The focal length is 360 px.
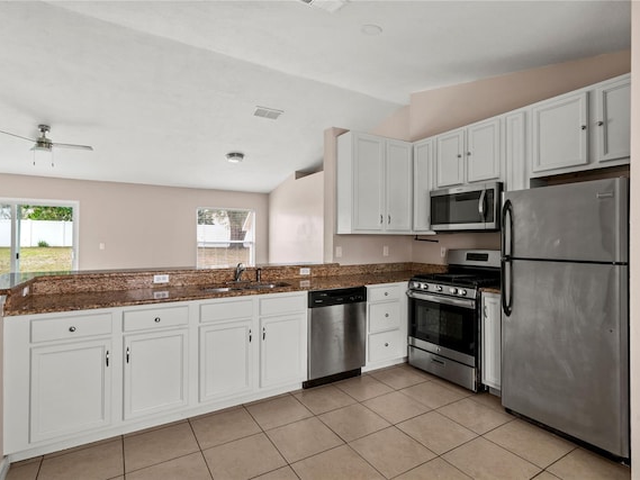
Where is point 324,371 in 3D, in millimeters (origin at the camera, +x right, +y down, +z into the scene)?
(45, 1190, 3268)

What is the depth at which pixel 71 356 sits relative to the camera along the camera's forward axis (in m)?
2.29

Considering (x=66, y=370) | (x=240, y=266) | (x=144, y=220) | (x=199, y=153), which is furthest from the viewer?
(x=144, y=220)

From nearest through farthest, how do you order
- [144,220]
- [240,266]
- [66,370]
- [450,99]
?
[66,370] < [240,266] < [450,99] < [144,220]

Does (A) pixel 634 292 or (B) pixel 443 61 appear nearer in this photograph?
(A) pixel 634 292

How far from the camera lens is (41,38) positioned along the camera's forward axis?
3.23m

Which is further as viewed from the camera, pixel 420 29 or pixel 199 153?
pixel 199 153

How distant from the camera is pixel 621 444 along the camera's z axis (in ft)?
6.69

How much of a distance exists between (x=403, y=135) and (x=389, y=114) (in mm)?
434

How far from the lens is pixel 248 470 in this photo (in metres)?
2.11

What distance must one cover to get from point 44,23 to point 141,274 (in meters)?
2.23

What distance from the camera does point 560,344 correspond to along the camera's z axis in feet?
7.63

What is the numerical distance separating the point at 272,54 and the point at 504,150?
90.8 inches

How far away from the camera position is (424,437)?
7.92 ft

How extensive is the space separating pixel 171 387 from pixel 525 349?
2.53 m

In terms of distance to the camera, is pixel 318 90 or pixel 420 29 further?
pixel 318 90

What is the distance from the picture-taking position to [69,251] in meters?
6.88

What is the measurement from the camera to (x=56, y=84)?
3889 mm

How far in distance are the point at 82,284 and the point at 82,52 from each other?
2222mm

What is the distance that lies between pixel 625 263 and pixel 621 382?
2.28ft

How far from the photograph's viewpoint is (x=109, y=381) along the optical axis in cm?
238

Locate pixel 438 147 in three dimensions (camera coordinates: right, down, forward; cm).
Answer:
(126, -98, 381)

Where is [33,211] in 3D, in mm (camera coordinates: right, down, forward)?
(-5112, -502, 6635)
